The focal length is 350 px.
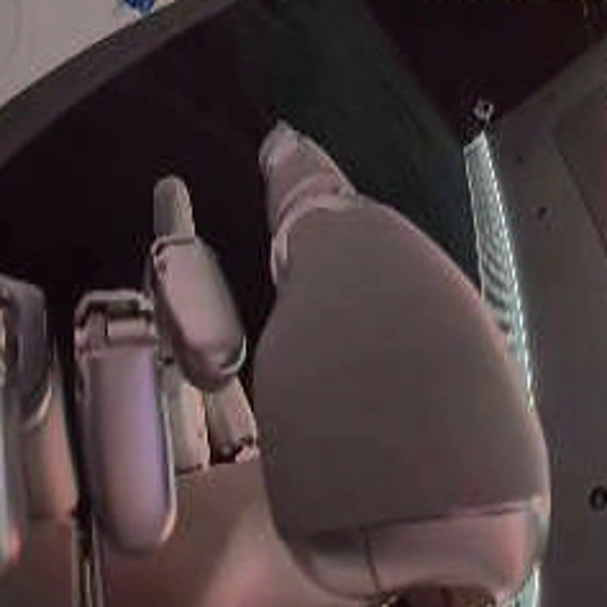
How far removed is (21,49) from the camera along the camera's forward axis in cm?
14.0

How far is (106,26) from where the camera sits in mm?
213

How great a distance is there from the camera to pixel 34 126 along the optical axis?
0.228 meters

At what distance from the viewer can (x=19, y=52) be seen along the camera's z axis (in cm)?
13.9

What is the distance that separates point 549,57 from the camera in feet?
6.226

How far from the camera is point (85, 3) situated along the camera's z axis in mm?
168

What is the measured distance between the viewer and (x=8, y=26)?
0.386ft

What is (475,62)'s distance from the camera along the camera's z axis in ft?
6.714

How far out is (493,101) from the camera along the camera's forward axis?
215.6cm
